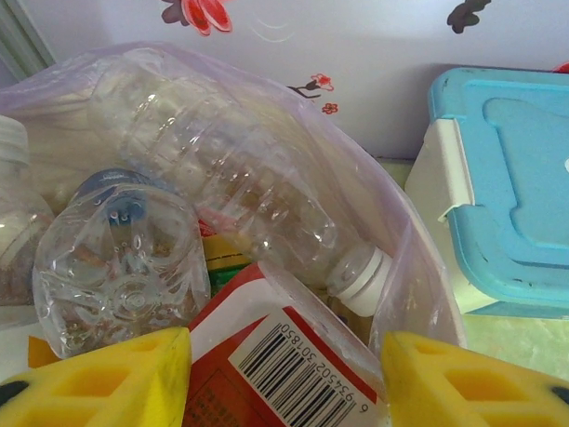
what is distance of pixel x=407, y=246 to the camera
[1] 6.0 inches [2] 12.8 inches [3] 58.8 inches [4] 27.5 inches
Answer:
1
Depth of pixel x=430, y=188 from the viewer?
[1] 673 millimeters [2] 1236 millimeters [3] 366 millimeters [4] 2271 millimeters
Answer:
3
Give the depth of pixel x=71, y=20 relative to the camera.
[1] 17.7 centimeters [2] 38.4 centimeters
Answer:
2
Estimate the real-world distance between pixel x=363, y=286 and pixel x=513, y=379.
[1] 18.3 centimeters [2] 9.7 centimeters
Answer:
2
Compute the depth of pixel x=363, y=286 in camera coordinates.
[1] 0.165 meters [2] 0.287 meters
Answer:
1
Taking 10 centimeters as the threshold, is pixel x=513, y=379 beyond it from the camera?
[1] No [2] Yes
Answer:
1
